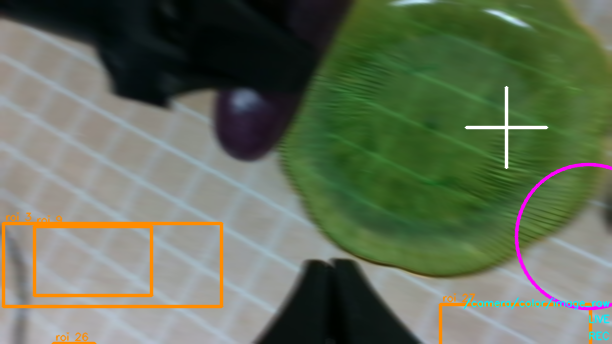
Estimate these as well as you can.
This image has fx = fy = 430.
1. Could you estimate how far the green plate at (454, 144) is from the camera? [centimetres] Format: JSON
{"result_cm": 36.0}
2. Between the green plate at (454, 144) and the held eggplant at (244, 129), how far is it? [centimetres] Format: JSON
{"result_cm": 20.7}
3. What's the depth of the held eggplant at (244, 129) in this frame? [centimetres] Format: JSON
{"result_cm": 22.0}
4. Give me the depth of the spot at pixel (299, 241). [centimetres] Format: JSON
{"result_cm": 37.7}
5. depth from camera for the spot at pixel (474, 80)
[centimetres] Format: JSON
{"result_cm": 36.3}
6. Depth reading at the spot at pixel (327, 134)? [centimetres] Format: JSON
{"result_cm": 38.1}
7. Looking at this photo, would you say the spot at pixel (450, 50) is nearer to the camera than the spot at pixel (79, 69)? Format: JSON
{"result": true}
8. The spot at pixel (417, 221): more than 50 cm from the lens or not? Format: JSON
{"result": false}
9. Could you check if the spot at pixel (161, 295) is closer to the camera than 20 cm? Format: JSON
{"result": false}
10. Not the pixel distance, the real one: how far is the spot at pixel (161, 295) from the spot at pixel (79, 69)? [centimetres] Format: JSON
{"result_cm": 25.3}
